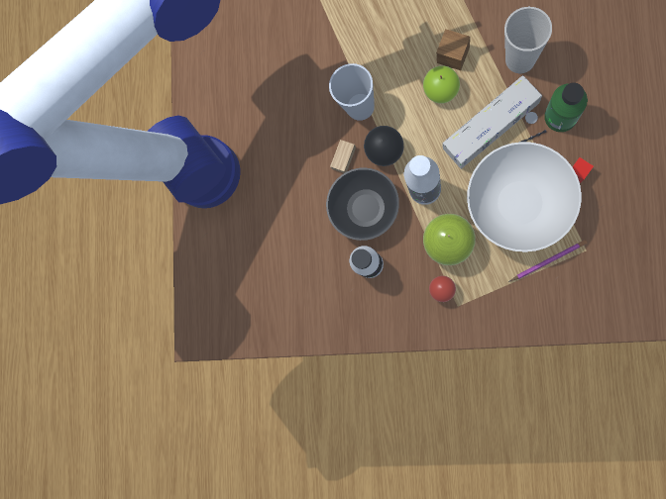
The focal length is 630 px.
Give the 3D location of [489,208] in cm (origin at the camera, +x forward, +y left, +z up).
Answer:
(101.9, -25.7, 6.8)

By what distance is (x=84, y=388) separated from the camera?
1877 millimetres

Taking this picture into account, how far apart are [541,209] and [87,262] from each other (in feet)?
4.620

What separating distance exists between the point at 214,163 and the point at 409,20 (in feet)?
1.397

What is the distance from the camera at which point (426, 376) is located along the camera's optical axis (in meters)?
1.693

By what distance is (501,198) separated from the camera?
1.022 meters

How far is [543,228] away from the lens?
39.15 inches

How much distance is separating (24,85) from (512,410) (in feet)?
4.519

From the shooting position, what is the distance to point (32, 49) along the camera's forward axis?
2039 mm

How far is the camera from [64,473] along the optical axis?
185.8 cm

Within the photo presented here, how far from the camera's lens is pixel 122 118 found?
195.3 centimetres

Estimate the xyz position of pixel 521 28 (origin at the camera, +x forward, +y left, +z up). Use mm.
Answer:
(991, -303, 355)

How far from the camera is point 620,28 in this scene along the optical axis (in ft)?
3.346

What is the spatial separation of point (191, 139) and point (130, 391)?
3.579ft

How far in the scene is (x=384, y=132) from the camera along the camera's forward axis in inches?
39.82

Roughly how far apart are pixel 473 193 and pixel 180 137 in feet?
1.534

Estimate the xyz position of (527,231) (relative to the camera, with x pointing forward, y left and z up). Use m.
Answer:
(1.004, -0.317, 0.030)
